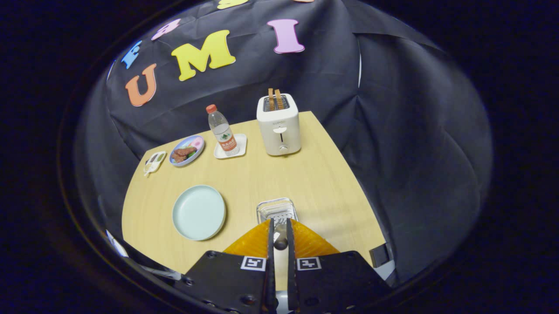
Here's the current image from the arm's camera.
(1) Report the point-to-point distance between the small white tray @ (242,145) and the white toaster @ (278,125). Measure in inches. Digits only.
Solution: 9.2
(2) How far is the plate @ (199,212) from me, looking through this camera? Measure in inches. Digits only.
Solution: 13.4
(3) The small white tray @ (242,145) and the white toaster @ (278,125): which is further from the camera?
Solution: small white tray
